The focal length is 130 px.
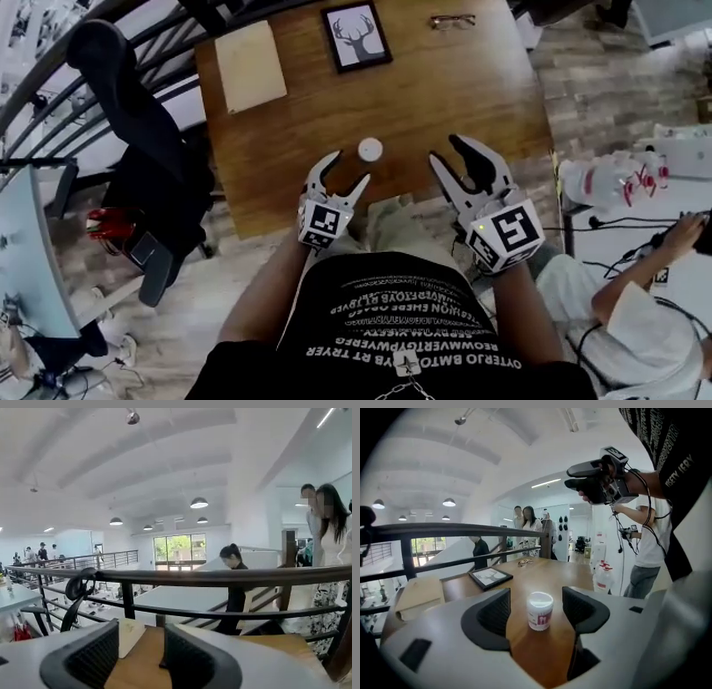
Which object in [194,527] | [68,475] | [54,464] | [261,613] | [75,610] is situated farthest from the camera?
[194,527]

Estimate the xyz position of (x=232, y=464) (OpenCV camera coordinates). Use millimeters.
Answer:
(1776, -2519, 3690)

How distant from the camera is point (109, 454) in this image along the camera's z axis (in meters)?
2.807

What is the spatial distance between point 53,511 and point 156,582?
558.6cm

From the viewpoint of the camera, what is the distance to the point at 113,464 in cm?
322.7

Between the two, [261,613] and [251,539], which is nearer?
[261,613]

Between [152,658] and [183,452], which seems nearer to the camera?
[152,658]

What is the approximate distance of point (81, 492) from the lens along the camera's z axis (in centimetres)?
416.3

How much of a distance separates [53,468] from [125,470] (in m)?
2.217

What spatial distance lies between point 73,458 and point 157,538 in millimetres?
4663

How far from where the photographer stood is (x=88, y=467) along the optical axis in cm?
301.5

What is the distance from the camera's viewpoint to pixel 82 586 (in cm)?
58.8

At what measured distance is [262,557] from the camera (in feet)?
6.415

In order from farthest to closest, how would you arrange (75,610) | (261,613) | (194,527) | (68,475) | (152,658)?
(194,527)
(68,475)
(261,613)
(75,610)
(152,658)

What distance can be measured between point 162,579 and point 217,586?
0.272 meters

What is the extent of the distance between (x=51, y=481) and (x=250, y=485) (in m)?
5.764

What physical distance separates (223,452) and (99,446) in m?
3.354

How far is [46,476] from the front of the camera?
2650 millimetres

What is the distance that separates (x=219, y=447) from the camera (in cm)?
325.9

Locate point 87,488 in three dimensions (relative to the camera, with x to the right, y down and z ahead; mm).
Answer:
(-3167, -2335, 4002)

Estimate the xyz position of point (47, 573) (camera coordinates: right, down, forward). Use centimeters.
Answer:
(-130.0, 24.7, 94.8)

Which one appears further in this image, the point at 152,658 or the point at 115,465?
the point at 115,465

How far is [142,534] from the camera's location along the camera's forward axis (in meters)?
6.190
